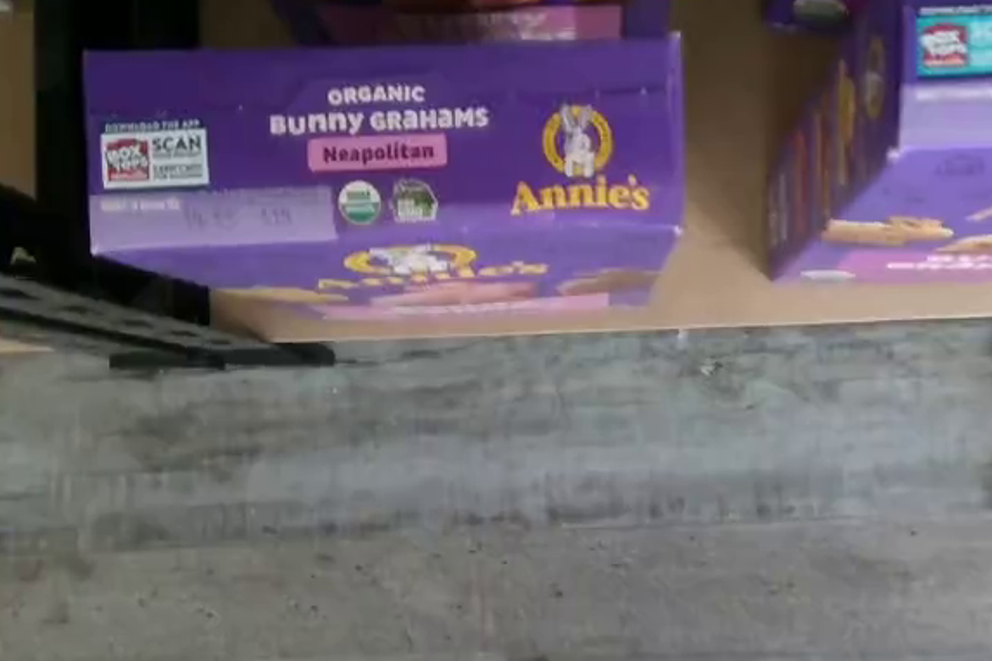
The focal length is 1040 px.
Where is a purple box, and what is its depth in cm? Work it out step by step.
Pixel: (347, 182)
Edge pixels: (90, 189), (680, 173)
Size in pixels = √((680 − 90)² + (189 − 173)²) = 590 px
Real size ≈ 13.4 cm
Depth = focal length × real size / size in pixels = 1040 × 13.4 / 590 = 23.6 cm
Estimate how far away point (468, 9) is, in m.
0.354
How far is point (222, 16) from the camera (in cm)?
44.3
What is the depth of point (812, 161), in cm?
33.4
